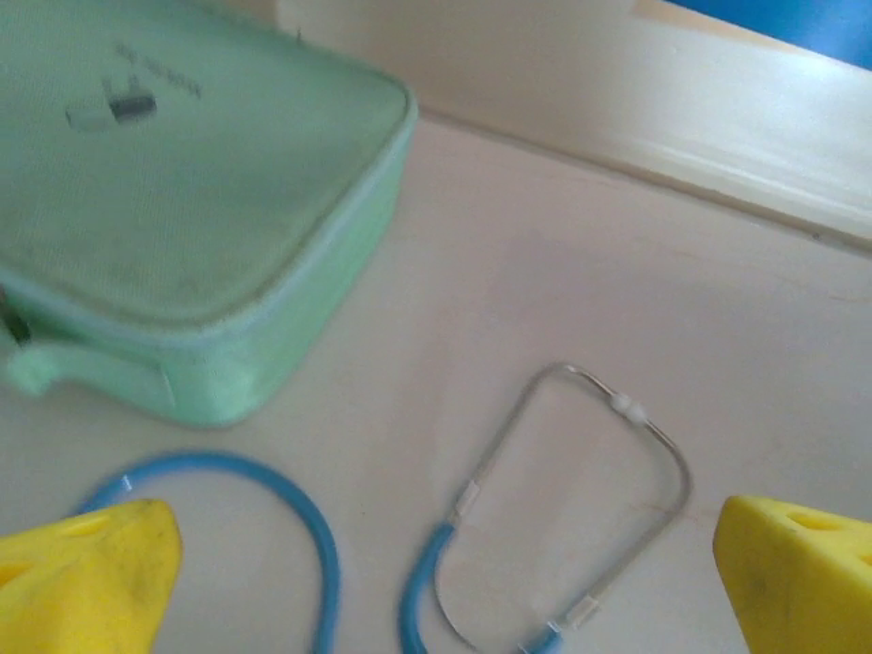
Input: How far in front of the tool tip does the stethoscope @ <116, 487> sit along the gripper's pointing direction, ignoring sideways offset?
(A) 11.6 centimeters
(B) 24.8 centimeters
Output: (A) 11.6 centimeters
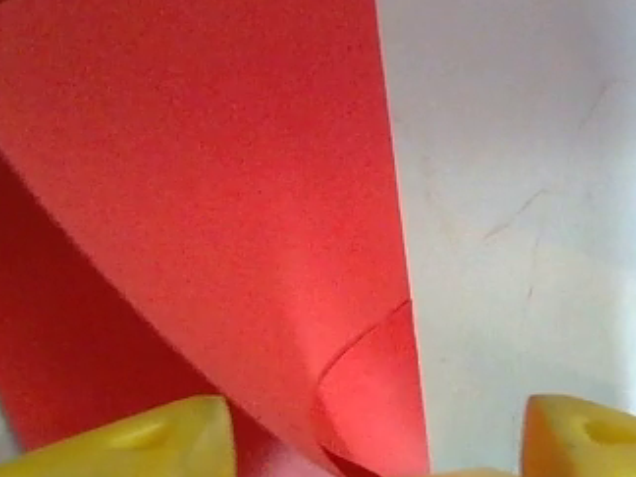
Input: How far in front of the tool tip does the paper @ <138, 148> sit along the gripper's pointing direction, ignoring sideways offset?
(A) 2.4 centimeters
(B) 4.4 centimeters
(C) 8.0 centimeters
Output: (B) 4.4 centimeters
